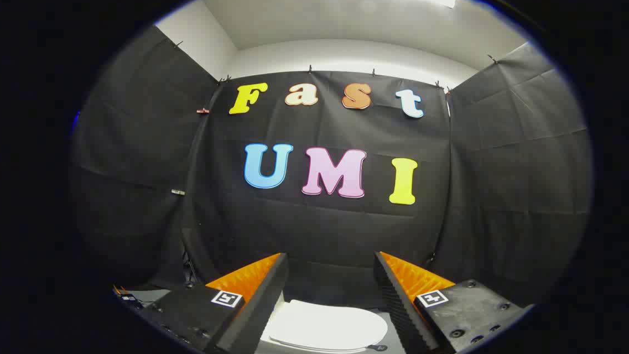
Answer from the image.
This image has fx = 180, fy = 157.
Tell me the distance from the viewpoint to the spot at pixel (375, 237).
Answer:
97.2 centimeters from the camera.
Need depth of the spot at pixel (395, 96) from the camera.
Answer:
I'd estimate 108.8 centimeters.
i need the depth for the spot at pixel (225, 183)
Answer:
About 116.1 centimeters.
Report the depth value at the spot at pixel (317, 236).
Answer:
Close to 103.7 centimeters.
If I'm looking through this camera, how far away is the spot at pixel (375, 191)?
Answer:
It's 100.6 centimeters away.
What distance is there between the spot at pixel (375, 237) and the spot at pixel (317, 236)?
Answer:
That's roughly 35.1 centimeters.
Can you measure the spot at pixel (399, 95) to the spot at pixel (370, 285)?
Answer:
It's about 157.2 centimeters.
How far into the scene is the spot at pixel (399, 95), counting from the camera?
Answer:
That's 108.1 centimeters.
